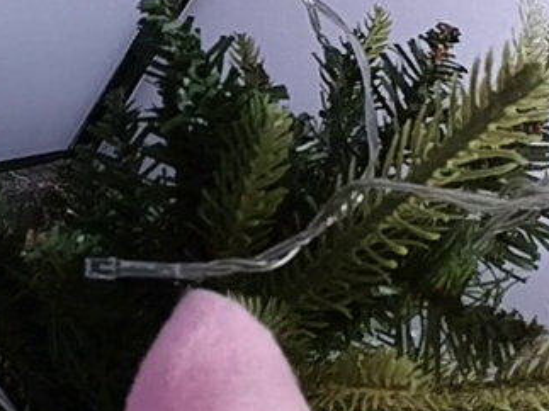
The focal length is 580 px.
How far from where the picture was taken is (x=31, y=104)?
70.2cm

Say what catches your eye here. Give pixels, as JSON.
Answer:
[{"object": "clear light string", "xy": [342, 209]}]

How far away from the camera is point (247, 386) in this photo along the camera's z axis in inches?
3.34

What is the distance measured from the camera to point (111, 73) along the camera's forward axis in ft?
2.715

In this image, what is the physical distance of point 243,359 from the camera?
87mm

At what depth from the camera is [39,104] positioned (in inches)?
28.21

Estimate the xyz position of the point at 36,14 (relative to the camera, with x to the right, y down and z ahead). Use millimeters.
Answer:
(-259, -216, 588)

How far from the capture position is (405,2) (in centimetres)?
72.2

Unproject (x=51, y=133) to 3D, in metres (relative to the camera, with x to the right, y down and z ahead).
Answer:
(-0.319, -0.106, 0.795)

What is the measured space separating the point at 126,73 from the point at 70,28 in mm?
178

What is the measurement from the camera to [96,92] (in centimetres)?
82.9

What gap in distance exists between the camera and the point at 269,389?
0.286 feet

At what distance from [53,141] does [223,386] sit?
0.807 metres
